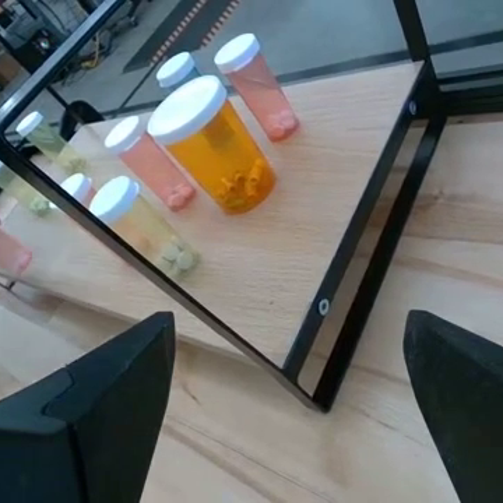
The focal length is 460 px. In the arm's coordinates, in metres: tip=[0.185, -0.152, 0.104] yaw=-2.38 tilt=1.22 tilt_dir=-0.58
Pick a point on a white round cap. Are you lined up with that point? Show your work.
White round cap: pixel (178, 67)
Where the gripper would land, going straight down: (427, 480)
Offset right in the image ≈ -0.049 m
Offset up in the image ≈ 0.189 m
Image right, in the arm's axes = (cos(yaw), sin(yaw)) = (cos(-2.38), sin(-2.38)) = (-0.724, -0.690)
Image up, in the arm's axes = (-sin(yaw), cos(yaw)) = (0.690, -0.724)
Move = offset right × image right + offset up × image up = -0.049 × (-0.724, -0.690) + 0.189 × (0.690, -0.724) = (0.166, -0.103) m
Target = tip + move = (0.185, -0.152) + (0.166, -0.103) = (0.351, -0.255) m
Length of the move = √(0.166² + (-0.103)²) = 0.195 m
Lined up (within 0.02 m)? 0.195 ≥ 0.02, so no
